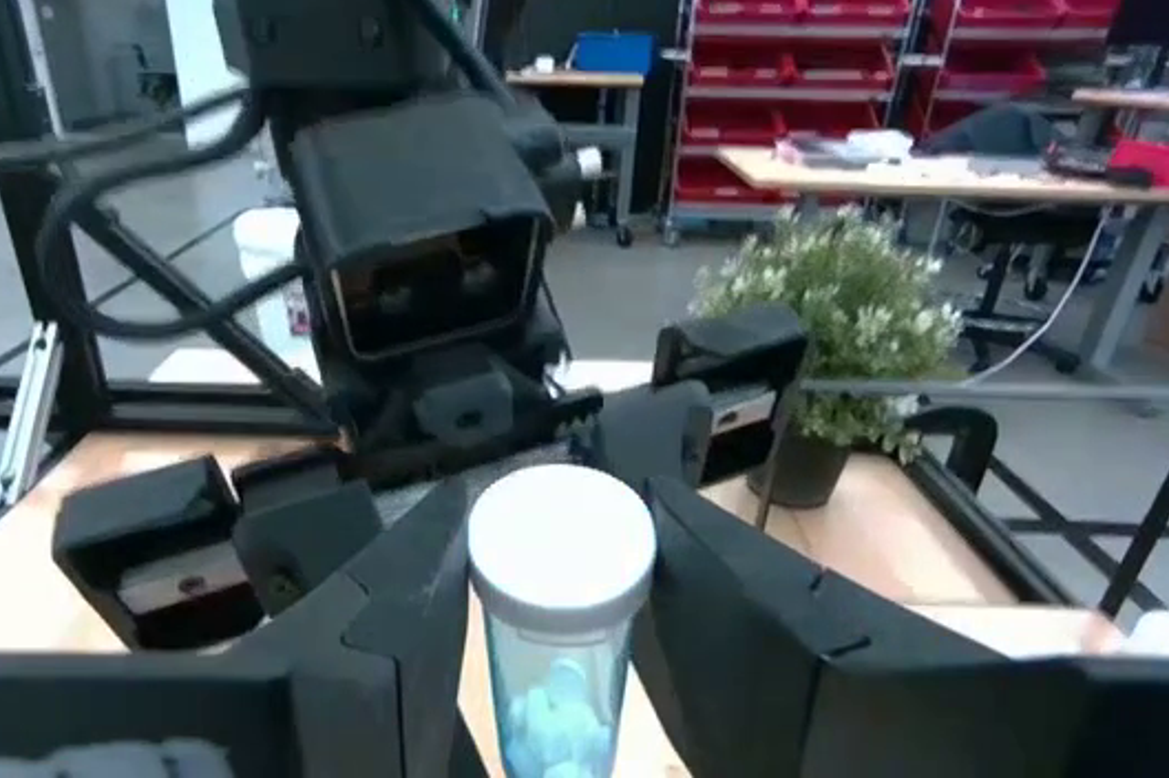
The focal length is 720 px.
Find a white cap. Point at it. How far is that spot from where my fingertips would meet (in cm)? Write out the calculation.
Where the fingertips would meet: pixel (552, 504), depth ≈ 10.9 cm
White cap: pixel (562, 533), depth ≈ 9.9 cm
Forward = object depth - fingertip depth = 9.9 - 10.9 = -1.0 cm
Right of the fingertips ≈ 0.0 cm
Down from the fingertips ≈ 0.2 cm
Straight-line distance = sqrt(forward^2 + right^2 + down^2) = sqrt((-1.0)^2 + 0.0^2 + 0.2^2) = 1.0 cm
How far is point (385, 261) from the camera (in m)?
0.141
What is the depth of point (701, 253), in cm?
387.7
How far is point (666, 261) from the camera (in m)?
3.711
